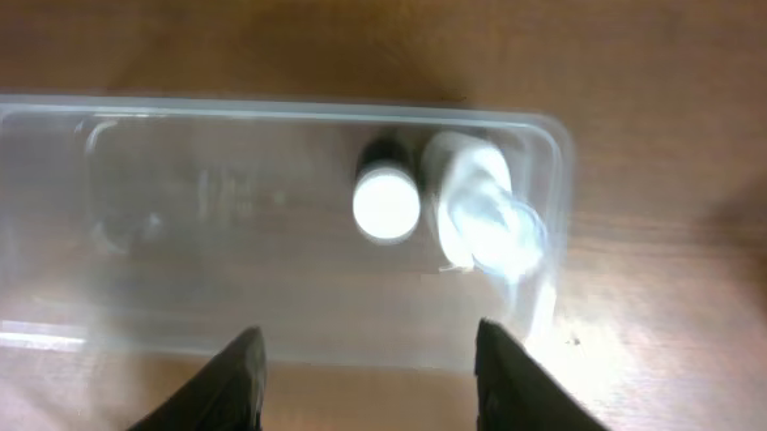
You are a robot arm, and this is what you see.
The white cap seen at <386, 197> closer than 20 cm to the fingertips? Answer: yes
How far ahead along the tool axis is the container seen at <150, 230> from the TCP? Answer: about 20.8 cm
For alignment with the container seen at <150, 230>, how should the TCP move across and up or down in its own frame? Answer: 15.6 cm left, 8.7 cm down
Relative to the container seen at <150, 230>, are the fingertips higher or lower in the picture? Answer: lower
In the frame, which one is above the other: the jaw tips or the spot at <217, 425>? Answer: the jaw tips
